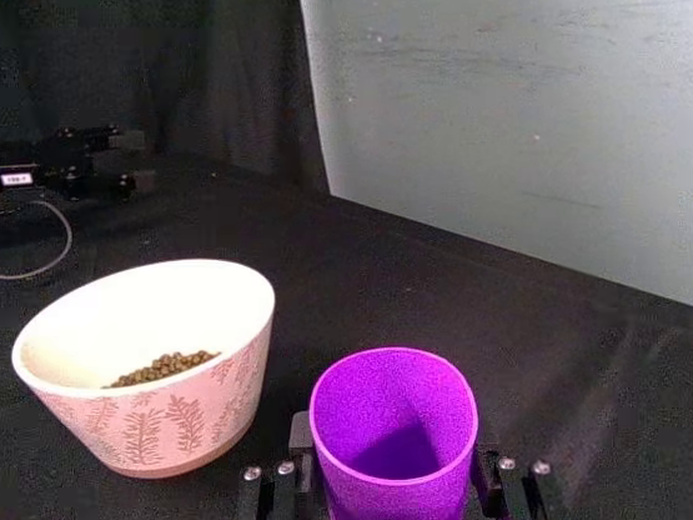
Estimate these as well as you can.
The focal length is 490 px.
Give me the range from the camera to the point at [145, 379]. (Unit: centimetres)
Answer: 31.1 centimetres
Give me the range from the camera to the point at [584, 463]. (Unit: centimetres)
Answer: 25.9 centimetres
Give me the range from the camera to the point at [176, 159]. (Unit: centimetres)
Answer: 88.7 centimetres
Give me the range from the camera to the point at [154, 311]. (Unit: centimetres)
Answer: 32.6 centimetres
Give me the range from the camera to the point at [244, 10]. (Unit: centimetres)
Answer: 91.8 centimetres
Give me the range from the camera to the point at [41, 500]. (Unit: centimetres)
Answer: 26.1 centimetres
